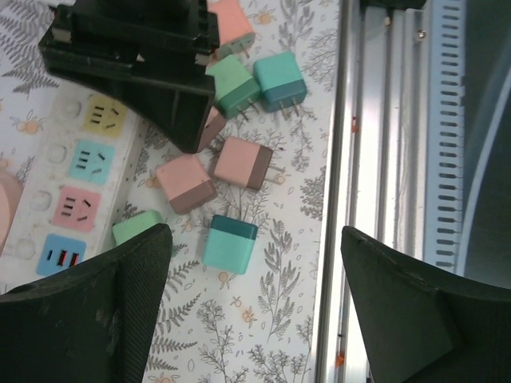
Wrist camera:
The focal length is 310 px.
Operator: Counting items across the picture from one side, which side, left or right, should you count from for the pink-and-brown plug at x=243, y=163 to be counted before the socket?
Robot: right
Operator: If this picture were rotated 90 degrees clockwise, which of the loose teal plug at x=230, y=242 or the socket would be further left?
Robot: the loose teal plug
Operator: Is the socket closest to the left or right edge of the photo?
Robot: left
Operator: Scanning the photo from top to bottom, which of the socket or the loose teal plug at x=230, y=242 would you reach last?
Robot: the loose teal plug
